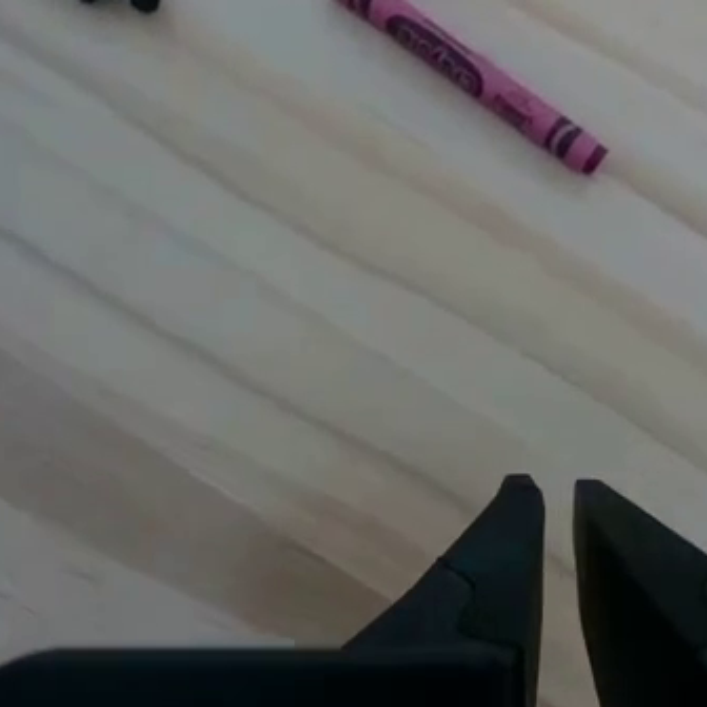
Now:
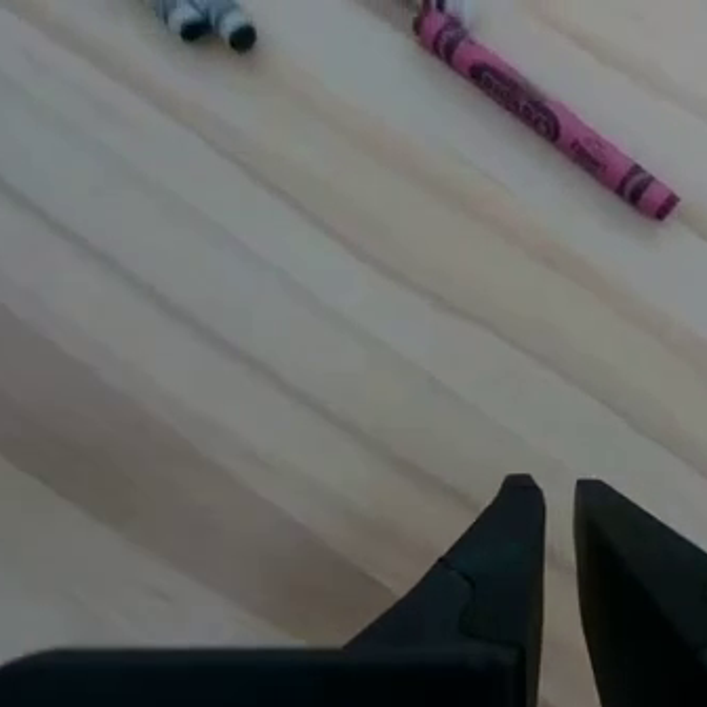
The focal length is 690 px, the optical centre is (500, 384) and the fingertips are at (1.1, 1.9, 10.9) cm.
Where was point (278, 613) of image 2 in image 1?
[240, 607]
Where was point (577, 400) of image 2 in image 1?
[524, 367]
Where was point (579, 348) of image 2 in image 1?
[518, 310]
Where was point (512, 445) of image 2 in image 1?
[465, 418]
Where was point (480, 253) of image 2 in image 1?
[409, 216]
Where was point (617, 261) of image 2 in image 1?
[549, 219]
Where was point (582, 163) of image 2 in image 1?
[507, 117]
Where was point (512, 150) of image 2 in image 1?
[434, 107]
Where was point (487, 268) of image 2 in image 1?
[417, 231]
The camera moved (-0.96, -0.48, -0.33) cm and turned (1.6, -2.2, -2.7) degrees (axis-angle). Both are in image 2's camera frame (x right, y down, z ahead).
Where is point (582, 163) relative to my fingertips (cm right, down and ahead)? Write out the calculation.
In image 1: (507, 117)
Lens distortion: small
With the camera's turn undone = (507, 117) rotated by (-1.6, 2.2, 2.7) degrees = (545, 140)
Shift in x = 545 - 582 = -37 px
Pixels from centre = 545 - 500 = 45 px
Depth = (focal length * move right - pixels from centre * move ahead) / shift = (690 * (-0.96) - 45 * (-0.33)) / (-37) = (-662.4 - (-14.85)) / (-37) = -647.55 / (-37) = 17.5 cm
Right of the camera = (x - centre x) * depth / focal length = (582 - 500) * 17.5 / 690 = 2.1 cm
Down from the camera = (y - centre y) * depth / focal length = (163 - 384) * 17.5 / 690 = -5.6 cm
From the fingertips = (right, down, depth) - fingertips = (2.1, -5.6, 17.5) - (1.1, 1.9, 10.9) = (1.0, -7.5, 6.6) cm
Would the fingertips close on that exact spot? no
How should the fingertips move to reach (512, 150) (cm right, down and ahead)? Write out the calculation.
In image 1: (434, 107)
Lens distortion: small
With the camera's turn undone = (434, 107) rotated by (-1.6, 2.2, 2.7) degrees = (474, 128)
Shift in x = 474 - 512 = -38 px
Pixels from centre = 474 - 500 = -26 px
Depth = (focal length * move right - pixels from centre * move ahead) / shift = (690 * (-0.96) - (-26) * (-0.33)) / (-38) = (-662.4 - 8.58) / (-38) = -670.98 / (-38) = 17.7 cm
Right of the camera = (x - centre x) * depth / focal length = (512 - 500) * 17.7 / 690 = 0.3 cm
Down from the camera = (y - centre y) * depth / focal length = (150 - 384) * 17.7 / 690 = -6.0 cm
From the fingertips = (right, down, depth) - fingertips = (0.3, -6.0, 17.7) - (1.1, 1.9, 10.9) = (-0.8, -7.9, 6.8) cm
Would the fingertips close on that exact spot? no
